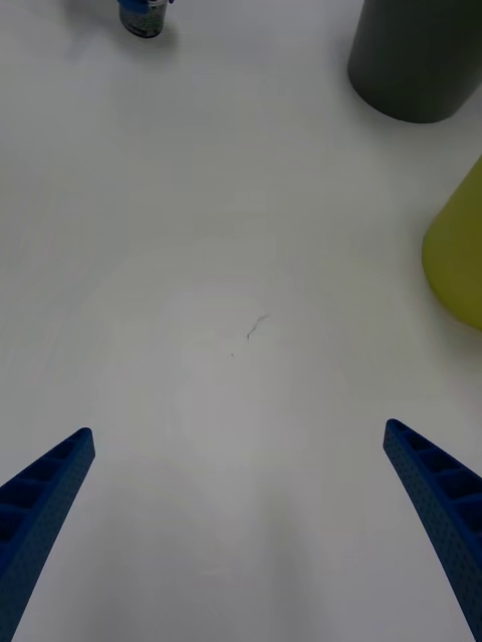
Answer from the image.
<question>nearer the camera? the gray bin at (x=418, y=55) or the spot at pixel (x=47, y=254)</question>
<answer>The spot at pixel (x=47, y=254).</answer>
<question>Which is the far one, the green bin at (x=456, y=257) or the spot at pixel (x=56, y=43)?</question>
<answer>The spot at pixel (x=56, y=43).</answer>
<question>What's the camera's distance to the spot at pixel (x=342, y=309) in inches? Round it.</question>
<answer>15 in.</answer>
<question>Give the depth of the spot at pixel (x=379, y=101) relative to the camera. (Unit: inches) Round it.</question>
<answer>19 in.</answer>
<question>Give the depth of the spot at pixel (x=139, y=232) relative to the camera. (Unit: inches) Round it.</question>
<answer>15 in.</answer>
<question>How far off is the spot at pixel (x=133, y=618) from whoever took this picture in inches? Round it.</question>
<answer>10 in.</answer>
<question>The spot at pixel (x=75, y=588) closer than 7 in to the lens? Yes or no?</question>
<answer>No.</answer>
